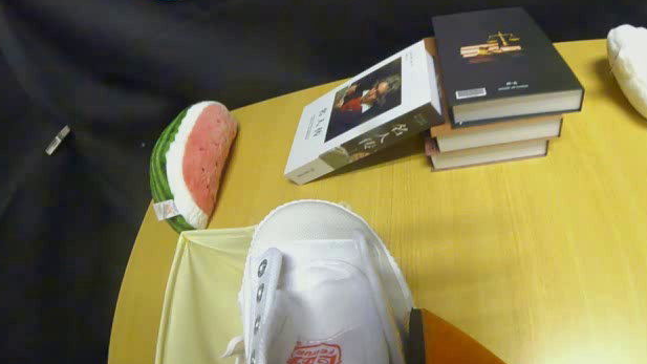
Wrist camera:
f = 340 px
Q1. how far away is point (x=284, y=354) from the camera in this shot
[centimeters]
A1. 11.8

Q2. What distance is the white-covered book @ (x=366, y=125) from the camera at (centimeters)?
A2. 44.3

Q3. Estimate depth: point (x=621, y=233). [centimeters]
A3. 28.7

